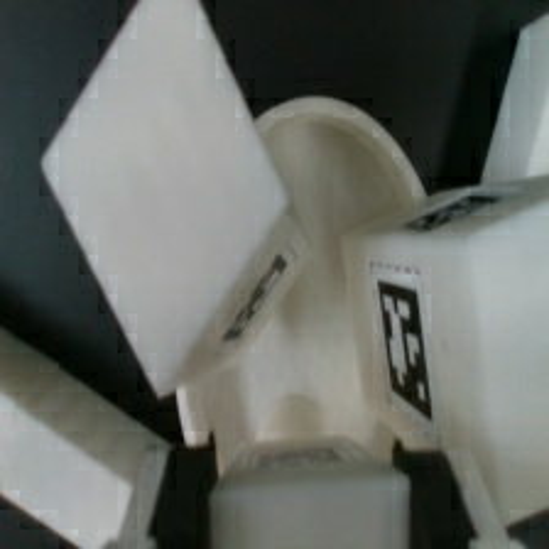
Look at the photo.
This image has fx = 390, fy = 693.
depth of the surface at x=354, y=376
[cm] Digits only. 16.6
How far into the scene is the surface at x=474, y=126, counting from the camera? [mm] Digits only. 167
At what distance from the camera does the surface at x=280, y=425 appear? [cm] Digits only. 16.5
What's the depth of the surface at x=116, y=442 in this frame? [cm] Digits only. 15.5
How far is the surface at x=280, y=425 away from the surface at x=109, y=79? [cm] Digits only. 11.1
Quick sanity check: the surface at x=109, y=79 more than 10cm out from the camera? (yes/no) No
